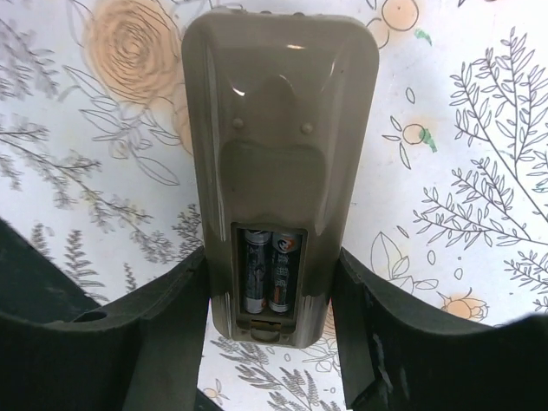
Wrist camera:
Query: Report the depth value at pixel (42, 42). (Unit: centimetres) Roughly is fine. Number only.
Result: 13
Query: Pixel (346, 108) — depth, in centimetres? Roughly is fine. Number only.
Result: 9
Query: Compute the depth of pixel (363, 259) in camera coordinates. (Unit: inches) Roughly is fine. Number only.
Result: 6
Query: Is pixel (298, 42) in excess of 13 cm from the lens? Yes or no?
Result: No.
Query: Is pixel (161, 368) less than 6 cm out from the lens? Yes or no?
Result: No.
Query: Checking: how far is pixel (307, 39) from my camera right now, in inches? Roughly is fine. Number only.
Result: 3
